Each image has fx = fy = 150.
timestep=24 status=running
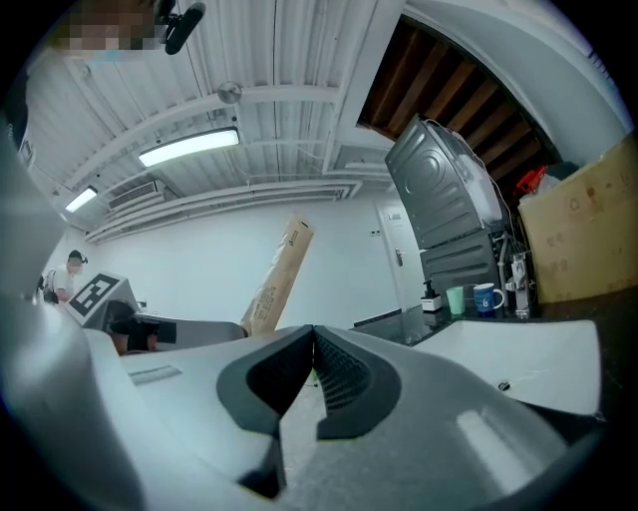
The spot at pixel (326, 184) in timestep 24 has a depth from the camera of 7ft.
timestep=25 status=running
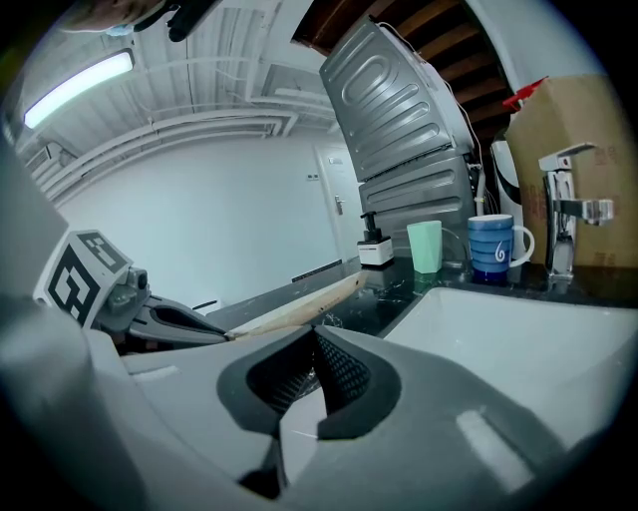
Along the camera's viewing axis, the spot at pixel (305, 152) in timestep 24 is 6ft out.
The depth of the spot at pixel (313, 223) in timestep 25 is 7ft.
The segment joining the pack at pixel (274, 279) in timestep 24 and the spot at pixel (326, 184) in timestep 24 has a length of 8ft.
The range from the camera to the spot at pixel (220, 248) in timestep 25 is 5ft.
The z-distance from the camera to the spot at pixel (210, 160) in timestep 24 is 5ft.
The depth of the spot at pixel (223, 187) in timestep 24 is 7ft.
